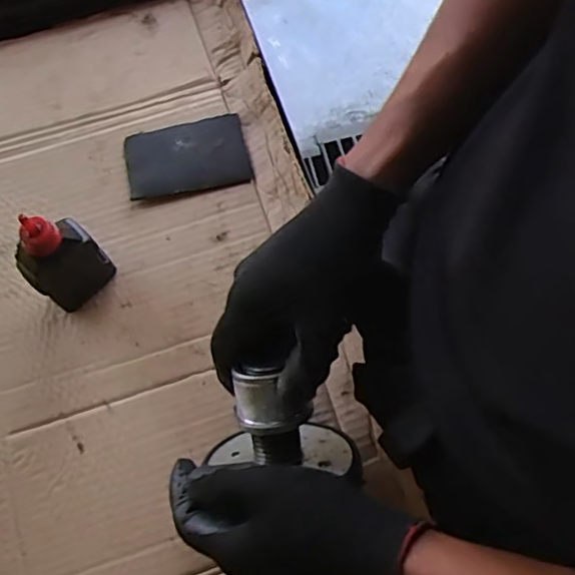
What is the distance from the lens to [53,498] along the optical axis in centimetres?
48.8

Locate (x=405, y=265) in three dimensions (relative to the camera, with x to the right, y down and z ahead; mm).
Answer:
(78, -14, 399)

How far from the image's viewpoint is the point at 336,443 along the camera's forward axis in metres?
0.455

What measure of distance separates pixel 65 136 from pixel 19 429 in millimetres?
274

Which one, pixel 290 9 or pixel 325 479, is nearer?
pixel 325 479

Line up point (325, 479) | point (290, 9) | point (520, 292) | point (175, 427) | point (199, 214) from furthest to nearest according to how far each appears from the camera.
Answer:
point (290, 9) > point (199, 214) > point (175, 427) > point (325, 479) > point (520, 292)

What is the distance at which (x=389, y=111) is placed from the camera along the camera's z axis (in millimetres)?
368

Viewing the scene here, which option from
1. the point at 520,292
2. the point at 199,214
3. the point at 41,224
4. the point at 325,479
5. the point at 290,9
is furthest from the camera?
the point at 290,9

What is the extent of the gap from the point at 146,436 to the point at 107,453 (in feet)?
0.112

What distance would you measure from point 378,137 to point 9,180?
0.371 m

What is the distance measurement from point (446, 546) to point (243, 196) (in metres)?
0.347

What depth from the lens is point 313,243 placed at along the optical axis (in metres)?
0.394

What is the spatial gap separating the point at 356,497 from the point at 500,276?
174 millimetres

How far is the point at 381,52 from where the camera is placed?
5.255ft

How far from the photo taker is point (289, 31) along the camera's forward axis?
1.610 metres

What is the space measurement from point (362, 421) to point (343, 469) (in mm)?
76

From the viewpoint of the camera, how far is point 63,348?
20.64 inches

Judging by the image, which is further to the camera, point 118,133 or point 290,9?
point 290,9

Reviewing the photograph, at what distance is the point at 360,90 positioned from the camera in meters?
1.574

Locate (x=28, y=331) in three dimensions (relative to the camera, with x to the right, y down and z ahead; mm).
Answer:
(-225, 38, 527)

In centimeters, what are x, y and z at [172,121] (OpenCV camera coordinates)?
(-11.1, -16.0, 58.5)

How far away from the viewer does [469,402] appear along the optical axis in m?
0.294

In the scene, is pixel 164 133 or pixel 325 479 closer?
pixel 325 479
